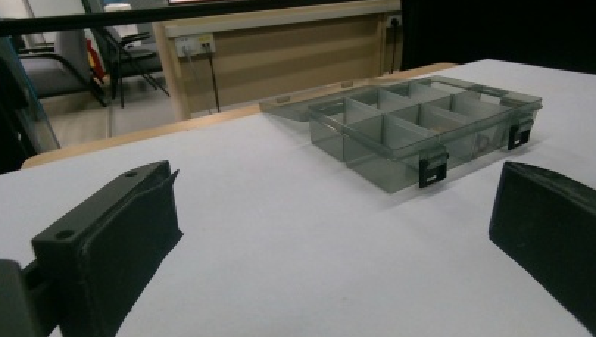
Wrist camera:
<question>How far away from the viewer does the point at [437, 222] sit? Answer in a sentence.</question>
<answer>From where the picture was taken, the point at [437, 222] is about 22.6 centimeters away.</answer>
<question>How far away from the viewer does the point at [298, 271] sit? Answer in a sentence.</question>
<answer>From where the picture was taken, the point at [298, 271] is about 19.6 centimeters away.</answer>
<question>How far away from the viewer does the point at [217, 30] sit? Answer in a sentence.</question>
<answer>From where the picture was taken, the point at [217, 30] is about 139.2 centimeters away.</answer>
